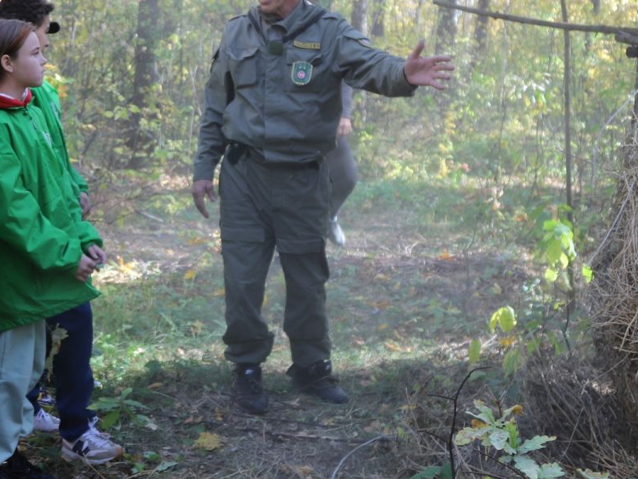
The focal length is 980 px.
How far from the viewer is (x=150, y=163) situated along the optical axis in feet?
38.4

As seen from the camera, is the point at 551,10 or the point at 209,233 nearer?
the point at 209,233

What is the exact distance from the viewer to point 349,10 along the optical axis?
14.8 m

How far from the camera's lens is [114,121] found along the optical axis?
1181 cm

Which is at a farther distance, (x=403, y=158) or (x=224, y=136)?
(x=403, y=158)

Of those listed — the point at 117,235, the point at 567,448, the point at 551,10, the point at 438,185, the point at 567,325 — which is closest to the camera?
the point at 567,448

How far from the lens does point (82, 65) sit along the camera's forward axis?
36.5 feet

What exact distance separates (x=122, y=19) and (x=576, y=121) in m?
5.38

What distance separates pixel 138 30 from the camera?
11936mm

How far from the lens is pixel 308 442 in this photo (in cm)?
483

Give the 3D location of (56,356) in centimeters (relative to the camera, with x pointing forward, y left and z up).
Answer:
(426, 115, -51)

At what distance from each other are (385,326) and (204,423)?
2299 mm

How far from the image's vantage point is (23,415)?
3997 millimetres

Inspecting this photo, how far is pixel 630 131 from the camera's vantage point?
396 centimetres

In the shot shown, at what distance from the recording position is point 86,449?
4.29 meters

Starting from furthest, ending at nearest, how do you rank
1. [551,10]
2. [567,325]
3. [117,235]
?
[551,10] > [117,235] > [567,325]

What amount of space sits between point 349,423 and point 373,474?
2.59 ft

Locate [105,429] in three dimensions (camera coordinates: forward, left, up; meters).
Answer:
(4.70, 1.02, -0.90)

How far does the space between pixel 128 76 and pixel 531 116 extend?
4861 millimetres

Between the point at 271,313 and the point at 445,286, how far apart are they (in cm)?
162

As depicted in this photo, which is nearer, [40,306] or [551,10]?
[40,306]

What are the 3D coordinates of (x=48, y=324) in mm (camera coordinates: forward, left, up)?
(4418, 1231, -388)

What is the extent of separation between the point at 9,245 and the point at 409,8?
20173 mm
